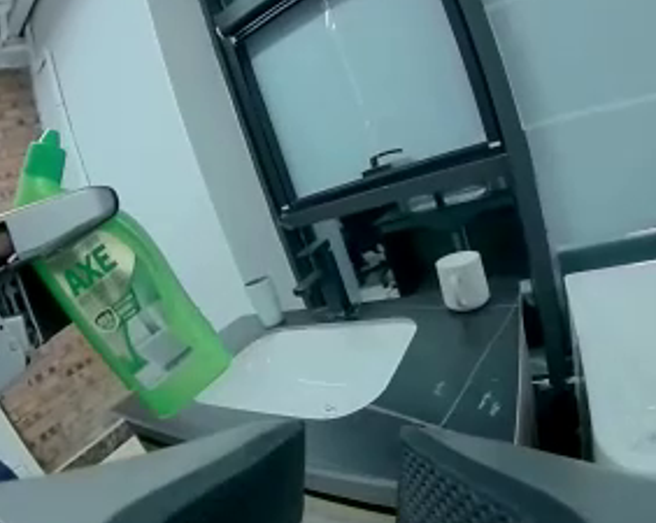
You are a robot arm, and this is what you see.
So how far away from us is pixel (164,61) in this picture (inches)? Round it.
43 inches or so.
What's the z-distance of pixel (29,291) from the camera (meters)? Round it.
Around 0.22 meters.
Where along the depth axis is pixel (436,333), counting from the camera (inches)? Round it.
Close to 23 inches.
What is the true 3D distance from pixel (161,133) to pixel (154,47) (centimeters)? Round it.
About 31 centimeters apart.
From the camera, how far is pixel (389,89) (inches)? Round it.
Depth: 43 inches.
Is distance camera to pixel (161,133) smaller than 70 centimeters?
No.
